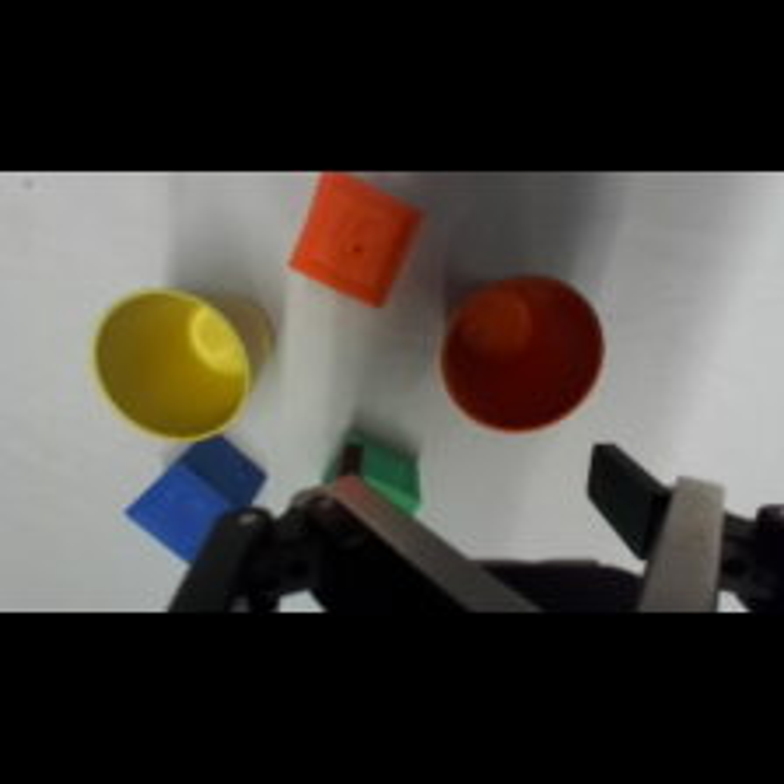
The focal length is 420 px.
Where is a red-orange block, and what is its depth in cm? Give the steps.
Position in the image: (355, 239)
Edges: (310, 218), (402, 261)
Span in the image = sqrt((402 - 310)^2 + (261 - 218)^2) = 102 px
Actual span: about 5.2 cm
Depth = focal length * actual span / span in the image = 420 * 5.2 / 102 = 21.4 cm
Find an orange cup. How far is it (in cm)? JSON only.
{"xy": [523, 355], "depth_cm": 28.1}
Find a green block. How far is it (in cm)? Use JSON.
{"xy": [379, 470], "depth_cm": 27.4}
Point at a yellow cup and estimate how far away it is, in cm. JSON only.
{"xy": [169, 362], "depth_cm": 26.5}
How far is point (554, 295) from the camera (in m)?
0.219
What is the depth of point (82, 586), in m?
0.356
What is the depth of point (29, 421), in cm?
30.7
